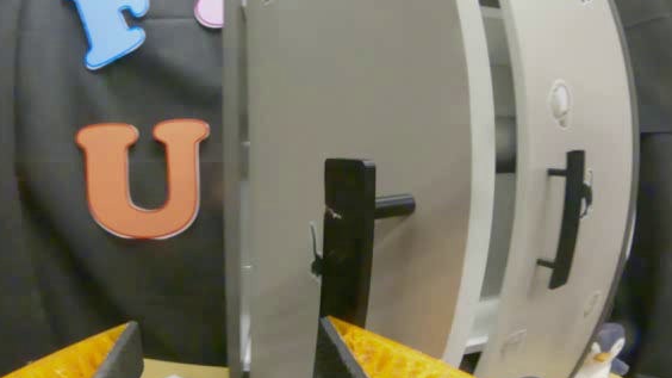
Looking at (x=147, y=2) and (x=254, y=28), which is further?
(x=147, y=2)

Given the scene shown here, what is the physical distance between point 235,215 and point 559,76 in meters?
0.555

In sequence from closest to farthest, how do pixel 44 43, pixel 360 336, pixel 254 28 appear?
pixel 360 336, pixel 254 28, pixel 44 43

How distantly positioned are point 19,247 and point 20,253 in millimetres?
18

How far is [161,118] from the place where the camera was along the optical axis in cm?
79.3

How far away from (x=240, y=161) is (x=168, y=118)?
550 mm

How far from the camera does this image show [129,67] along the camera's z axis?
2.457 feet

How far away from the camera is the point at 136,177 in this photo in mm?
797

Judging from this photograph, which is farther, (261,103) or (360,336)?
(261,103)

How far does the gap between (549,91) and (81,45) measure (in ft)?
3.265

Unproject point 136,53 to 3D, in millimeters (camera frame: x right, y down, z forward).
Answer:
(-454, -363, 747)

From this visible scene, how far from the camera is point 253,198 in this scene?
0.379 m

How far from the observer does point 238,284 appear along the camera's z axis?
368mm

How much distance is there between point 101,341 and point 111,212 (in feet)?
2.692

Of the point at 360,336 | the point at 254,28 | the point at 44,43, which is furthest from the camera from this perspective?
the point at 44,43

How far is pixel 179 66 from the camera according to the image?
2.564 feet

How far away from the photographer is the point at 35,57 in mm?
663

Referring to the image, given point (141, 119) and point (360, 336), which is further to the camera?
point (141, 119)

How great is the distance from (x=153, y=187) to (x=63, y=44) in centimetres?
47.4

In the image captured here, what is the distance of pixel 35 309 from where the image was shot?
68.8cm

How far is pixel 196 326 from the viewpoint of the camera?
89.5 cm

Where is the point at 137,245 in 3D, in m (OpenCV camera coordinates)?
(-0.469, 0.163, 0.820)

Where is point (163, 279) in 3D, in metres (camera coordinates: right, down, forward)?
(-0.414, 0.265, 0.852)
